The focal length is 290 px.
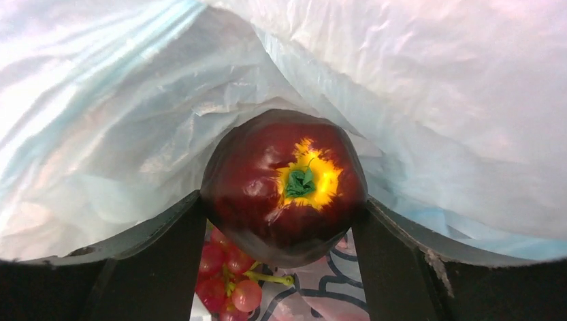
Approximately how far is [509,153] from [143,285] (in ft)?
0.496

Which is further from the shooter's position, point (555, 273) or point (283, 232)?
point (283, 232)

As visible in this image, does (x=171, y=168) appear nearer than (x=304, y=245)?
No

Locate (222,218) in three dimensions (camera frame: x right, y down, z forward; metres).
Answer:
(-0.023, 0.022, 0.111)

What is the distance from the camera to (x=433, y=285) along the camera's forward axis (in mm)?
67

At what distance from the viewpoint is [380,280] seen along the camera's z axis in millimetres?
103

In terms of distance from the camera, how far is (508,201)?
0.136 m

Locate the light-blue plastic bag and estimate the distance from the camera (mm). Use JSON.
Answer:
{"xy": [131, 134], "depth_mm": 137}

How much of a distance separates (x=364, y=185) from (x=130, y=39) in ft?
0.377

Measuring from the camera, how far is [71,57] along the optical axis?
0.120 metres

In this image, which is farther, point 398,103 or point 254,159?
point 398,103

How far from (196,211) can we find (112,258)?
0.189 feet

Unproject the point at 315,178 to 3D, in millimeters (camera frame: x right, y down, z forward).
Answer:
(11, 6, 100)

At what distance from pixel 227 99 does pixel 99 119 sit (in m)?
0.059

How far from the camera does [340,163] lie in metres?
0.102

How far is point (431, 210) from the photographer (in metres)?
0.151

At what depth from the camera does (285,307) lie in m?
0.177

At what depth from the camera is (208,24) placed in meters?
0.136
